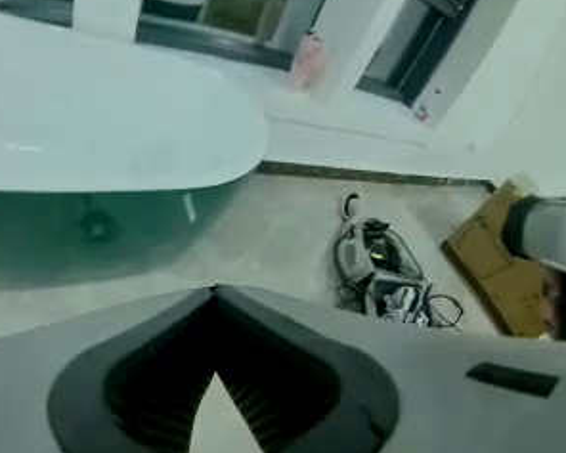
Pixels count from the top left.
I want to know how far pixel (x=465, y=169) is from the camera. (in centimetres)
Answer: 223 centimetres
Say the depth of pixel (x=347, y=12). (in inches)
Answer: 38 inches
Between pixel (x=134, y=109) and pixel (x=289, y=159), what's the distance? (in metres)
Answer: 0.79 metres
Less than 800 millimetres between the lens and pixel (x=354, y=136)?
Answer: no
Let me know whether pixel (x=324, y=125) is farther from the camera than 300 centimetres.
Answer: no
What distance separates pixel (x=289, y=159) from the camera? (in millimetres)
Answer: 1390 millimetres
